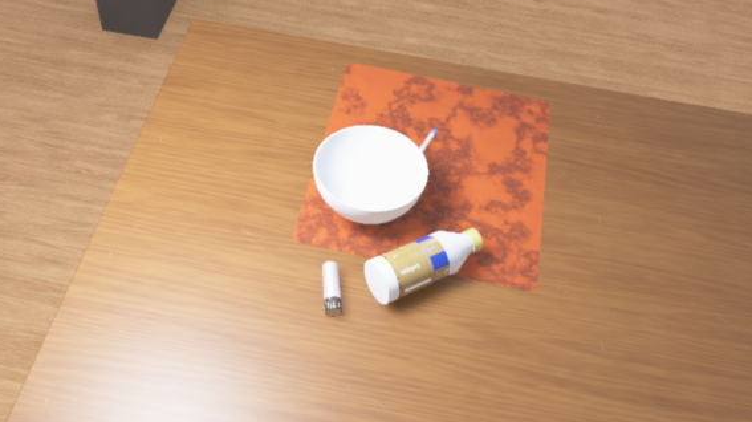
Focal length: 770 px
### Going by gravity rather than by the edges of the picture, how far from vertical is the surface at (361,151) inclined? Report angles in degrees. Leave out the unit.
31

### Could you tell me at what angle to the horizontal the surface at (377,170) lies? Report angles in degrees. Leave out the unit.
45

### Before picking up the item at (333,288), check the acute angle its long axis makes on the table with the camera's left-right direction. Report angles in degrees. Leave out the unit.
85

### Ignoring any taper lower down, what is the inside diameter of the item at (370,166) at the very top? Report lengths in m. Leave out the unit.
0.145

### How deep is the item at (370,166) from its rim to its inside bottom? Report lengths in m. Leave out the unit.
0.068

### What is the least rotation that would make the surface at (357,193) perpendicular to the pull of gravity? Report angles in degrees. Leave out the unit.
0

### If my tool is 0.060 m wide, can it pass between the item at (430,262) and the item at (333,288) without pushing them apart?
No.

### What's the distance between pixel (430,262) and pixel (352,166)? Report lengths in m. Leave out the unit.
0.205

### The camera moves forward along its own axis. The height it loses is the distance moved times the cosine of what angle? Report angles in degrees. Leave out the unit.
40

